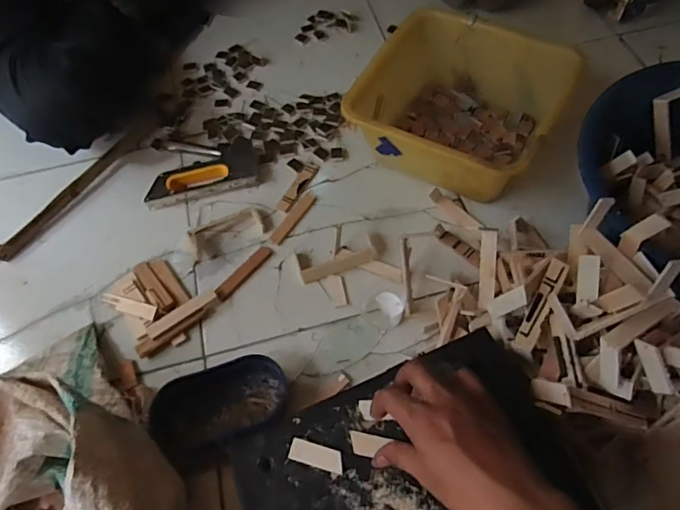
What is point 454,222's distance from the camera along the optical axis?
0.736m

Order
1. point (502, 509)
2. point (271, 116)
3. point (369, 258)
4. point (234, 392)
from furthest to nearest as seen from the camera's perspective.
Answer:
point (271, 116) > point (369, 258) > point (234, 392) > point (502, 509)

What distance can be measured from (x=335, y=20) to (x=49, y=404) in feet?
2.578

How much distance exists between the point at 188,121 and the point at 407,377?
63.5 cm

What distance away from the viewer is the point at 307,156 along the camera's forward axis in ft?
2.716

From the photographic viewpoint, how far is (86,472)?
467 mm

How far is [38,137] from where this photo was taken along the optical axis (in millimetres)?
740

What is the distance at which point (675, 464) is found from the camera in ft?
1.831

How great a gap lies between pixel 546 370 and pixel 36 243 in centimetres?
72.0

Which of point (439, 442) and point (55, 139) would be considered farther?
point (55, 139)

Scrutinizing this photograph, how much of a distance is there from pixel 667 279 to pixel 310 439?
35.8 cm

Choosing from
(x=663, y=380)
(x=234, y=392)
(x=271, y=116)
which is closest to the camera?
(x=663, y=380)

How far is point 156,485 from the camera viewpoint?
1.714ft

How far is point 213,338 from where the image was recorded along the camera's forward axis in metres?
0.690

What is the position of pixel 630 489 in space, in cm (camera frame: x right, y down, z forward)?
(30.8, 24.8, 54.9)

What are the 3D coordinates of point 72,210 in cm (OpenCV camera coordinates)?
(-40.6, -6.8, 80.7)

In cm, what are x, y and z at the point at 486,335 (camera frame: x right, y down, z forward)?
(15.0, 8.2, 53.3)

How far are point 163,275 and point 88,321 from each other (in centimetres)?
12.0

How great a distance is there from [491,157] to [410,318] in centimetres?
29.3

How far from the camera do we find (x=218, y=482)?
60.7 centimetres

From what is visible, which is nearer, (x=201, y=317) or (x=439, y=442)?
(x=439, y=442)

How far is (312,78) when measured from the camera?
905 millimetres

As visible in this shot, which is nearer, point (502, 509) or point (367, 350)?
point (502, 509)
